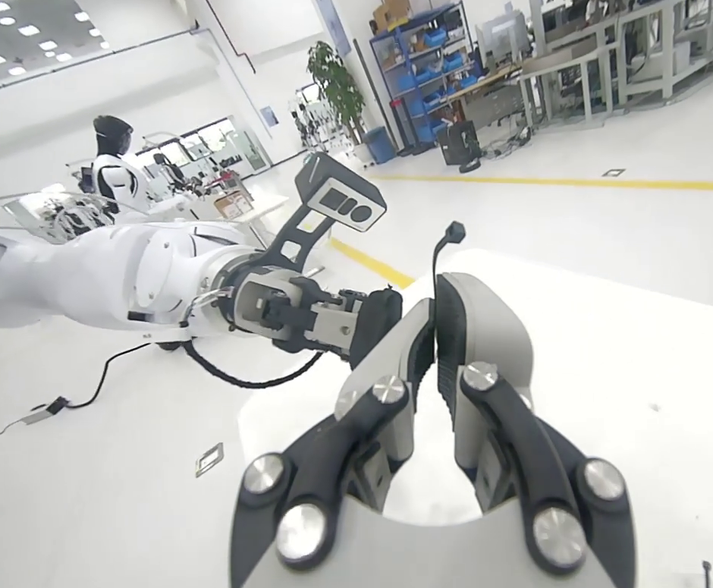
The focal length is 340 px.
**depth check: point (243, 17) vs point (111, 311), which is farther
Tell me briefly.**
Point (243, 17), it's more distant.

**How far does point (257, 369) lie from the point of view of this shot (centimeters)? No need to be exact. Tell me briefly.**
The camera is 223cm from point (257, 369).

**Which has the lower depth value, point (544, 479) or point (408, 369)? Tell me briefly.**
I'd say point (544, 479).

**Find the distance between point (425, 313) and the camera. (Unit: centimeters) No need to be exact. Tell me briefly.**
Roughly 11cm.

**Quick sanity check: point (284, 139) more than 310cm out from the camera? (Y/N)**
Y

**Point (284, 139) to point (408, 369), how far (centimeters)? No need to be exact. Tell me briefly.**
Around 741cm.

